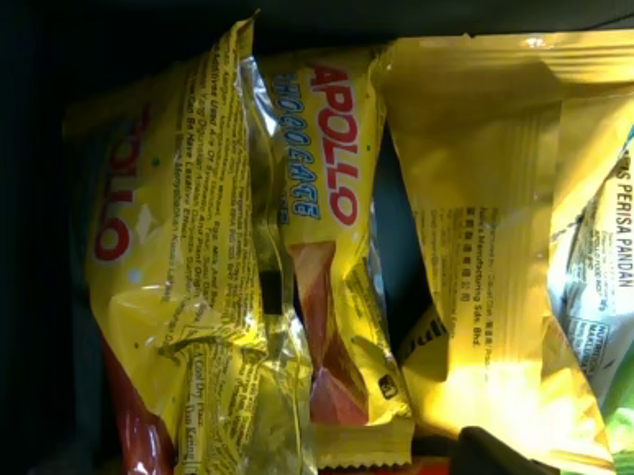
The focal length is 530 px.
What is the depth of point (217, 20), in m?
0.11
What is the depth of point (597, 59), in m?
0.12
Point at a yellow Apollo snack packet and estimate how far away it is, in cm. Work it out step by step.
Position in the image: (318, 82)
Edges: (318, 49), (367, 464)
Size in the image = √((367 - 318)² + (464 - 49)²) = 418 px
Real size ≈ 9.9 cm
Depth = focal length × real size / size in the image = 530 × 9.9 / 418 = 12.6 cm
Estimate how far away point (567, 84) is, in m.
0.12
